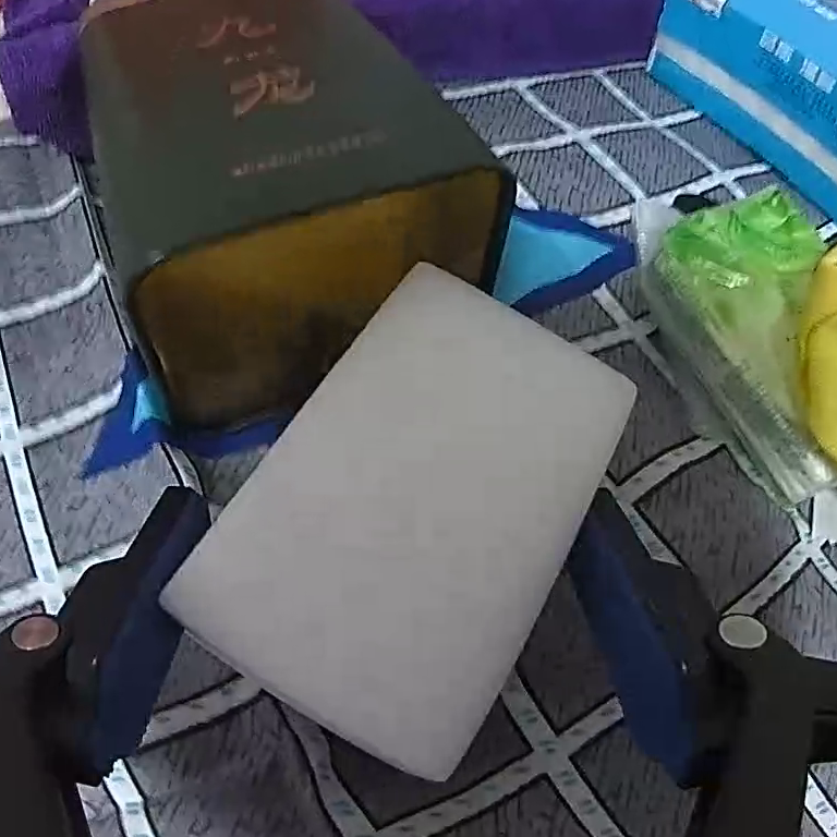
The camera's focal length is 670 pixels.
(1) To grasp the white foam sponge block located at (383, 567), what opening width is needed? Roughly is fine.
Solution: about 5 centimeters
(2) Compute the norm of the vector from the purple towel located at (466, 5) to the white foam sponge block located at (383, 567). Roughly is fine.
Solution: about 21 centimeters
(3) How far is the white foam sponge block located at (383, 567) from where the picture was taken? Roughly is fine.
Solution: about 9 centimeters
